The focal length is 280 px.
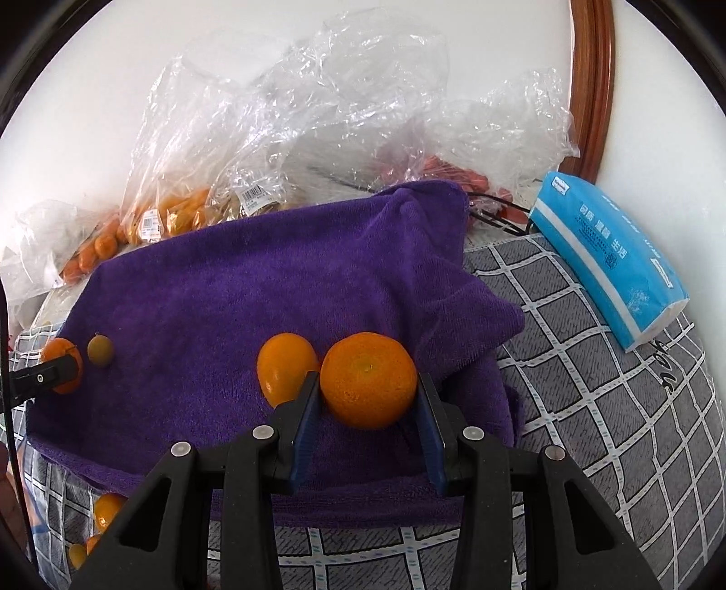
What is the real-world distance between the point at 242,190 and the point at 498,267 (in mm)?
240

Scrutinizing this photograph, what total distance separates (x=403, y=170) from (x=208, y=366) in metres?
0.231

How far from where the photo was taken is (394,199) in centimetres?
20.8

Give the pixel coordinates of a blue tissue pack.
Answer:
[608, 254]

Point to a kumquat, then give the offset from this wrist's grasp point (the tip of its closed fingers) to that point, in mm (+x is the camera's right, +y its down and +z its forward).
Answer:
[283,369], offset (-40, -9, -6)

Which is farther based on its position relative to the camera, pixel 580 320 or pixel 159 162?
pixel 159 162

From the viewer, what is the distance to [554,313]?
0.163 m

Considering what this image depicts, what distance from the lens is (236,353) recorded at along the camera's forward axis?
159 millimetres

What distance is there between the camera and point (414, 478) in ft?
0.281

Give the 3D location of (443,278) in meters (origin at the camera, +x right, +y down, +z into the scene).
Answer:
(0.041, -0.017, 0.149)

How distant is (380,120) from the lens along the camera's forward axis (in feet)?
0.628

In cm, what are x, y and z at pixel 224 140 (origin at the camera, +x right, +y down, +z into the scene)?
(-16.5, -19.3, 24.7)

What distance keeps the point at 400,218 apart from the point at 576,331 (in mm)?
149

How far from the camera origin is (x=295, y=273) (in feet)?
0.679

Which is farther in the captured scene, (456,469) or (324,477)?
(324,477)

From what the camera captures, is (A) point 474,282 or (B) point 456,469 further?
(A) point 474,282

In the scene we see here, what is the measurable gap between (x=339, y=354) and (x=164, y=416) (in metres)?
0.125

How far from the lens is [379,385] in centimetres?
9.7

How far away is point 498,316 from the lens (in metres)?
0.115
